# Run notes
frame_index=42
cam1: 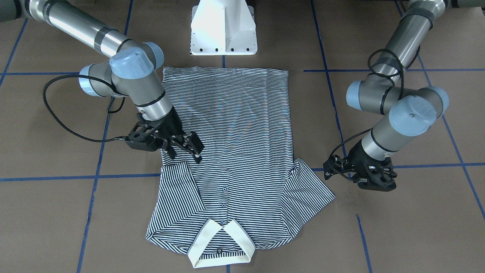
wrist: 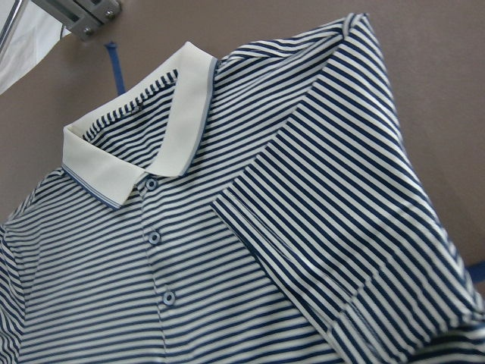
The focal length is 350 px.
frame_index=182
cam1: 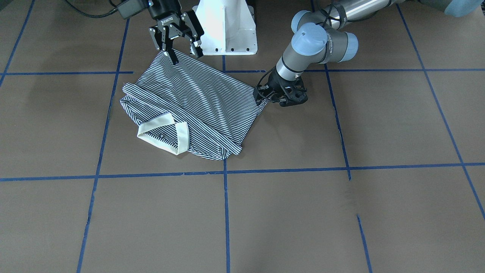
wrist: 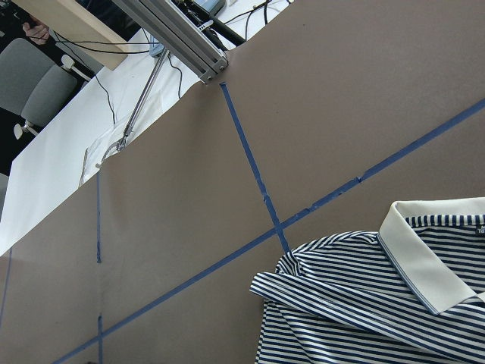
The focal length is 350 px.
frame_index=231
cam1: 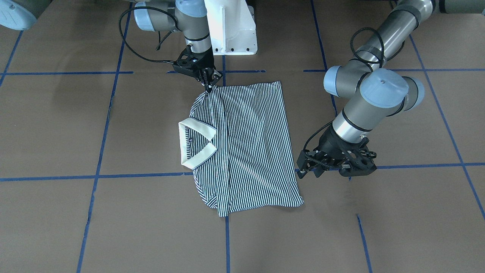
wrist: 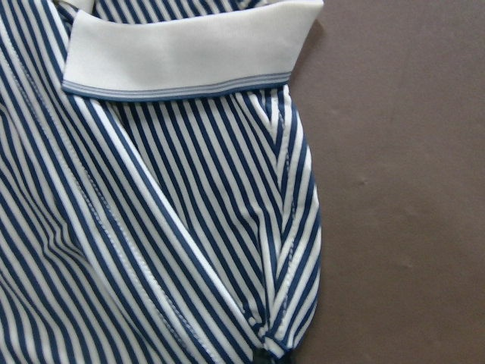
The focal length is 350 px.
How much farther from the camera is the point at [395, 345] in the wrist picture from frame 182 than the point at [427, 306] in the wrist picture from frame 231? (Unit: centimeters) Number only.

20.4

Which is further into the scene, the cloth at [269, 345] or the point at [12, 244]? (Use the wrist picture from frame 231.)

point at [12, 244]

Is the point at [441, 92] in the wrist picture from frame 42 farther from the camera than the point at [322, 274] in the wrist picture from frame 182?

no

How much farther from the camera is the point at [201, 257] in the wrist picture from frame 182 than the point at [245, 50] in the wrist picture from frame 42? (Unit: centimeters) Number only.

25.7

